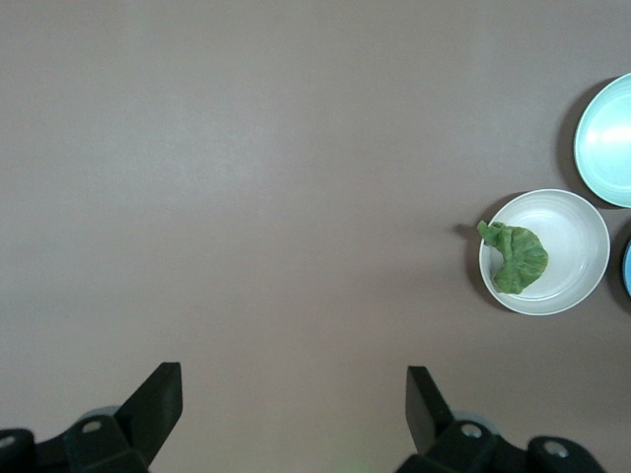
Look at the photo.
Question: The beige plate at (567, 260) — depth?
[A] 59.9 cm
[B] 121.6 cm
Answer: [A]

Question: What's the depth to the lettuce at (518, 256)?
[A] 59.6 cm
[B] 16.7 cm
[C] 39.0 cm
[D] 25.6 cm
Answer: [A]

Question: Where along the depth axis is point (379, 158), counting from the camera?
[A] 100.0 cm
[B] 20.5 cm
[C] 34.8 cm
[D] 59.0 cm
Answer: [D]

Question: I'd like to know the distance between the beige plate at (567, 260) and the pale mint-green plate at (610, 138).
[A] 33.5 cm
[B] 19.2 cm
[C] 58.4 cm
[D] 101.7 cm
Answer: [B]

